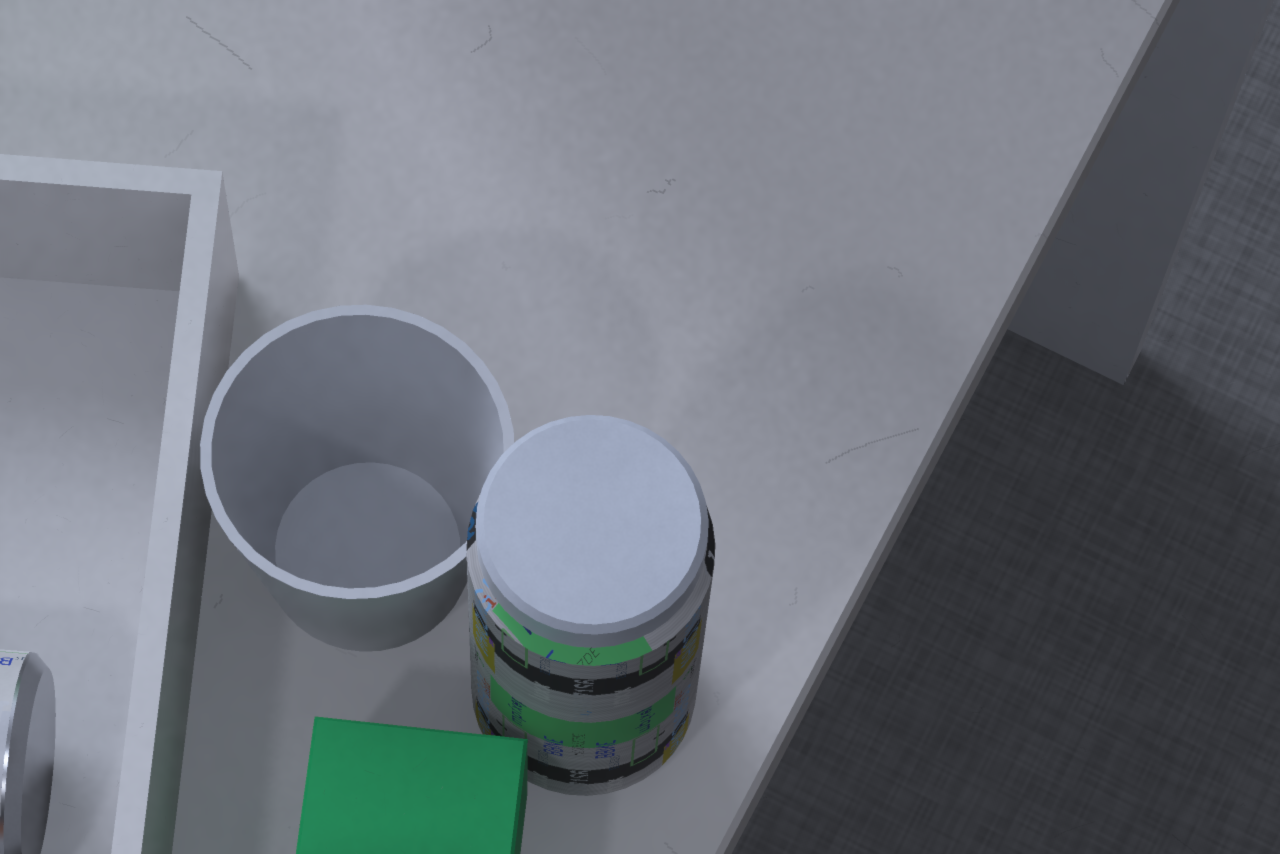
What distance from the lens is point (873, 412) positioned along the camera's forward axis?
1215mm

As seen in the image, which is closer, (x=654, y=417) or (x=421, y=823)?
(x=421, y=823)

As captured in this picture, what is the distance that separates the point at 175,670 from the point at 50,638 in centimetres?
6.2

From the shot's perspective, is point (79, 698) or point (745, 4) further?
point (745, 4)

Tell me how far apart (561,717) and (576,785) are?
0.209ft

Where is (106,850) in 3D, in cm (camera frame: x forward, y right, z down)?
(115.9, -15.0, 11.9)

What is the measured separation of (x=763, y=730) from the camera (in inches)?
46.44

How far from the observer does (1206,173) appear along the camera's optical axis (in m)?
1.772

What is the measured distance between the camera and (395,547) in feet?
3.911

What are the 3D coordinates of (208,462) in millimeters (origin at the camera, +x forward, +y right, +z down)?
(1112, -117, 10)

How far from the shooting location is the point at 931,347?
4.014 feet

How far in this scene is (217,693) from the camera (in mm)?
1179

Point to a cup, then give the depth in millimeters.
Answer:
(355,469), 1200 millimeters

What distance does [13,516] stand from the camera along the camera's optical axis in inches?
46.98

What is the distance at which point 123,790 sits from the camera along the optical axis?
109.1cm

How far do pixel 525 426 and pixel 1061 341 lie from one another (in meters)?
0.790

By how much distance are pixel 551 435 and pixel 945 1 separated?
277 millimetres
